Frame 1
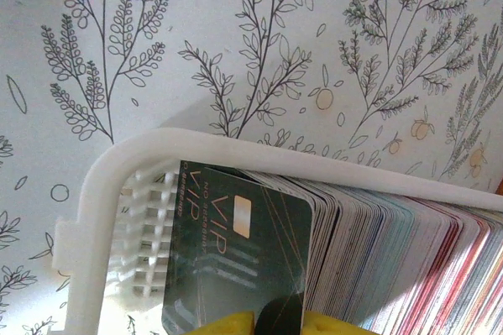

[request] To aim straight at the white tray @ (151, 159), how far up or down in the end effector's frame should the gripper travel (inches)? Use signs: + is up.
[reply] 1.8
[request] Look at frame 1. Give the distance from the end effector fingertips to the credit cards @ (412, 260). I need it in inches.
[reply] 2.4
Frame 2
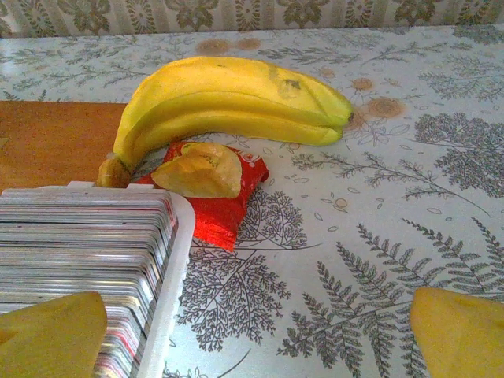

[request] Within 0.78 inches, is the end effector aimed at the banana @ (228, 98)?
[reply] no
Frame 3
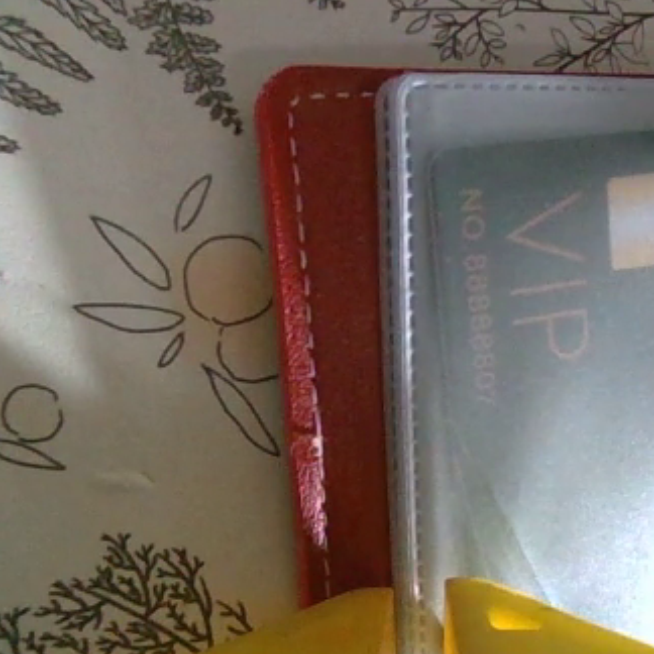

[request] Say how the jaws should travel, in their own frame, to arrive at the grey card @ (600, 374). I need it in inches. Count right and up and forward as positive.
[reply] [0.9, 1.0, 0.6]
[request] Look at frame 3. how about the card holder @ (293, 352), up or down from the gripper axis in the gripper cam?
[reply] up
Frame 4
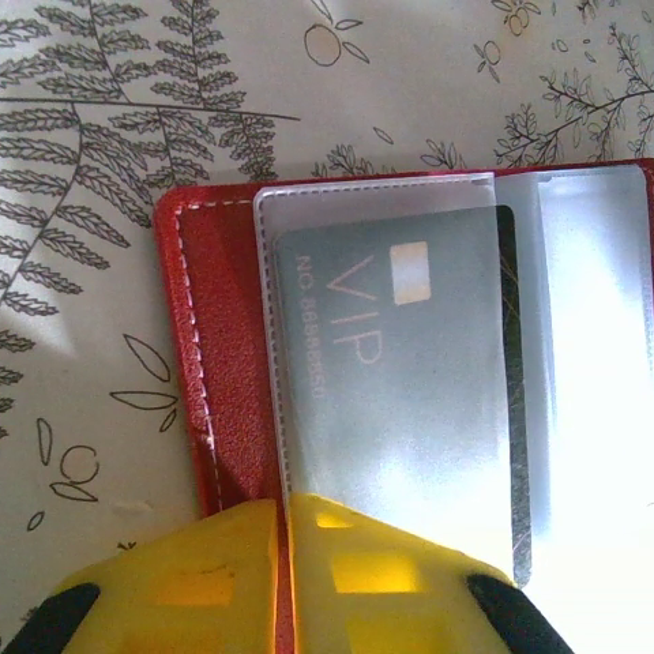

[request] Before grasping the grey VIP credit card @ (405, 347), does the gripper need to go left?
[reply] no
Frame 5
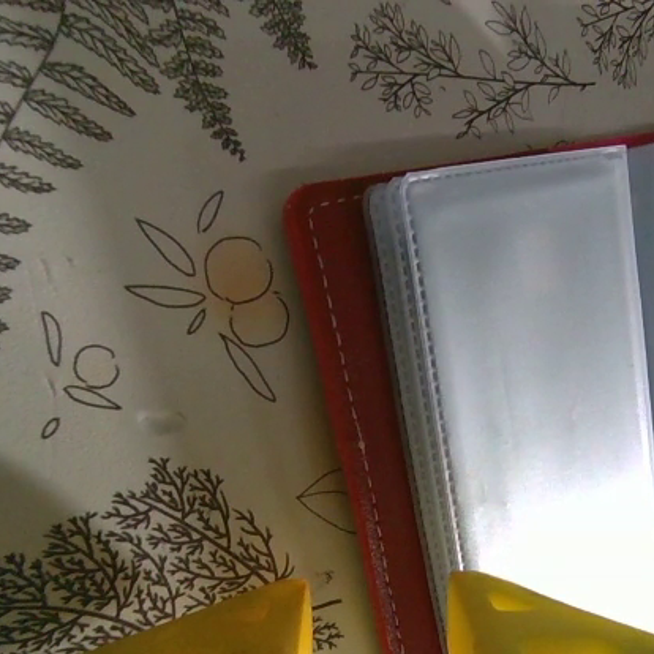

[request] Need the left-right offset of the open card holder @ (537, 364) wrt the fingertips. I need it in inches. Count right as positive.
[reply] 1.1
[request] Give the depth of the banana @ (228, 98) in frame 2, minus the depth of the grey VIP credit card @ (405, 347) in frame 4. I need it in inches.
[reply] 4.3
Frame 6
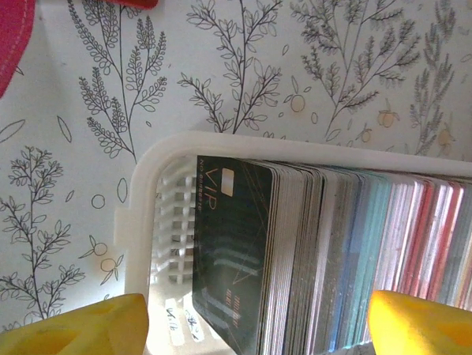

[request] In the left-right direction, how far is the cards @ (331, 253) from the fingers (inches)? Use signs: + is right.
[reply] 1.2
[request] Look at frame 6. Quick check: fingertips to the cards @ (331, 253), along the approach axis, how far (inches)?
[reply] 1.3
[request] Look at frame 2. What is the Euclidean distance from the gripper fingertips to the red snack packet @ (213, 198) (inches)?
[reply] 3.7
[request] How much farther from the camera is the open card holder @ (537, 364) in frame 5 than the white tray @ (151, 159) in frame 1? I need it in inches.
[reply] 0.9
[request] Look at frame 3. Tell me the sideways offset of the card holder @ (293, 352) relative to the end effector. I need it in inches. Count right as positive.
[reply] -0.6
